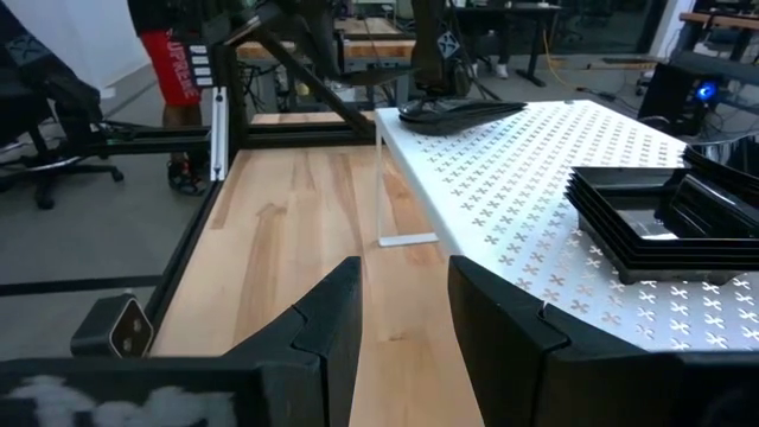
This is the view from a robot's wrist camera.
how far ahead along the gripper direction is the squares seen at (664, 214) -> I'd say 8.8 centimeters.
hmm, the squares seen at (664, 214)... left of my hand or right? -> Right, judging by the image.
